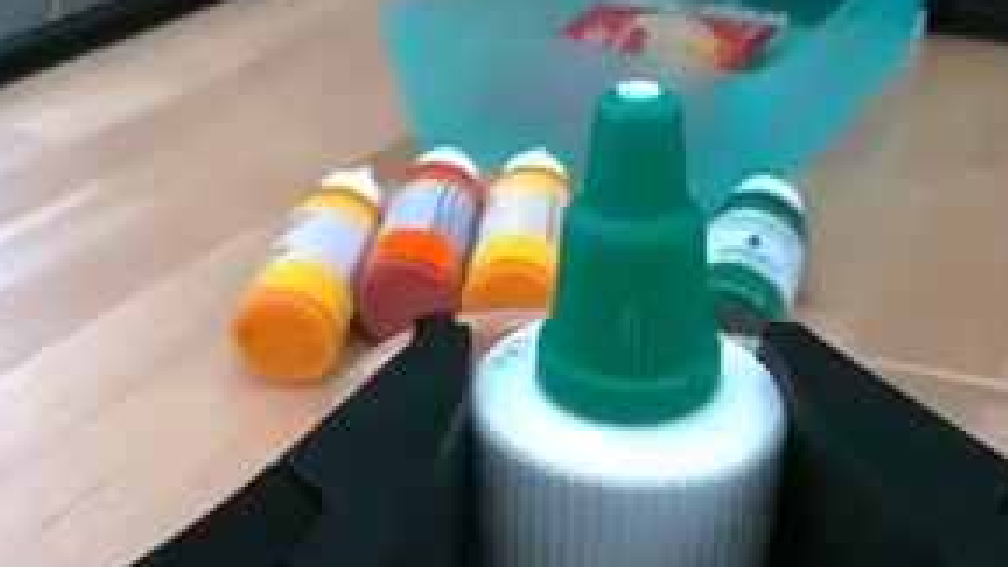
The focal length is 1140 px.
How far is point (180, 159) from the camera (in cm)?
54.0
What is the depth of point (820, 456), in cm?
8.3
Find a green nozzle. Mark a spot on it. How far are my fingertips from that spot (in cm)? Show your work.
Where the fingertips would meet: pixel (605, 374), depth ~ 11.0 cm
Green nozzle: pixel (624, 355), depth ~ 8.7 cm
Forward = object depth - fingertip depth = 8.7 - 11.0 = -2.3 cm
Right of the fingertips ~ -0.1 cm
Down from the fingertips ~ -0.5 cm
Distance = sqrt(forward**2 + right**2 + down**2) = sqrt((-2.3)**2 + (-0.1)**2 + (-0.5)**2) = 2.4 cm
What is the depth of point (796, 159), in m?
0.493
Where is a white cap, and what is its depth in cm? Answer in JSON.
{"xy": [764, 183], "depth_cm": 42.1}
